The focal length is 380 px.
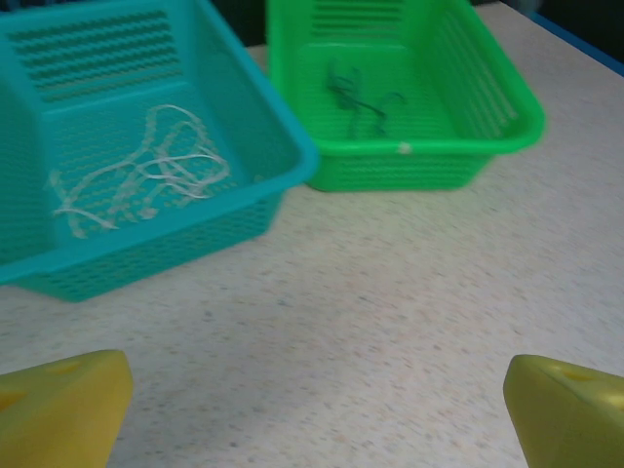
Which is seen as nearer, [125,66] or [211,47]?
[211,47]

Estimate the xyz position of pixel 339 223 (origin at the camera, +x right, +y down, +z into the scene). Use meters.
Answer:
(0.029, -0.010, 0.391)

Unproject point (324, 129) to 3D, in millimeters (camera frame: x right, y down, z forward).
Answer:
(15, -129, 471)

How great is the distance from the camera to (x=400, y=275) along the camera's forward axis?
1.174ft

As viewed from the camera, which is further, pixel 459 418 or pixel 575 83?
pixel 575 83

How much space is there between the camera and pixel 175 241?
0.973 feet

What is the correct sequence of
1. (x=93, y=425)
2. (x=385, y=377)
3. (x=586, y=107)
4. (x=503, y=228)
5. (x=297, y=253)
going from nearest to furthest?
(x=93, y=425) < (x=385, y=377) < (x=297, y=253) < (x=503, y=228) < (x=586, y=107)

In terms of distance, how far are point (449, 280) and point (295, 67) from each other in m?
0.37

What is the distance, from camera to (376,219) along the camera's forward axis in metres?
0.40

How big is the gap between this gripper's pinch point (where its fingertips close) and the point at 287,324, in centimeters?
23.6

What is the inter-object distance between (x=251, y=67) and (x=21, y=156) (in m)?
0.24

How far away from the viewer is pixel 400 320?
33.1cm

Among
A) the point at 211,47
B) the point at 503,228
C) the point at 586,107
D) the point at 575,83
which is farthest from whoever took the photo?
the point at 575,83

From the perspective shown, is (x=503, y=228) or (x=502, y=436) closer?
(x=502, y=436)

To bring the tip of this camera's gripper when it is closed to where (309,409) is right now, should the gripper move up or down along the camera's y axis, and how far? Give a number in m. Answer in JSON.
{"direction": "down", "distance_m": 0.098}

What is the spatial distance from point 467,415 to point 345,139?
0.32 metres

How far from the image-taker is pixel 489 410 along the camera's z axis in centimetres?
29.0

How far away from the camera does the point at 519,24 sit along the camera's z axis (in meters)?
0.69

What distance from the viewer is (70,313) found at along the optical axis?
31.9 centimetres

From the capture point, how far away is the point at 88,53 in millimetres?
448

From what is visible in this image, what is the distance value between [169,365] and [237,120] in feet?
0.82

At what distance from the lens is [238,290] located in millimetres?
340

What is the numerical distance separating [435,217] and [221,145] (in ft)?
0.83

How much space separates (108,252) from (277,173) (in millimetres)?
158

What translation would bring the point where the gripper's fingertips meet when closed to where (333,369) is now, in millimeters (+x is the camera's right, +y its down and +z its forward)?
(16, 74, 210)

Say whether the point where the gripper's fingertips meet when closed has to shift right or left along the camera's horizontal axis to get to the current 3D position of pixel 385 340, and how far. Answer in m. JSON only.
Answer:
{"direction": "right", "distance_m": 0.061}

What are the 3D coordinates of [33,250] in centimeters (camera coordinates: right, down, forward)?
(-23.4, 1.4, 31.5)
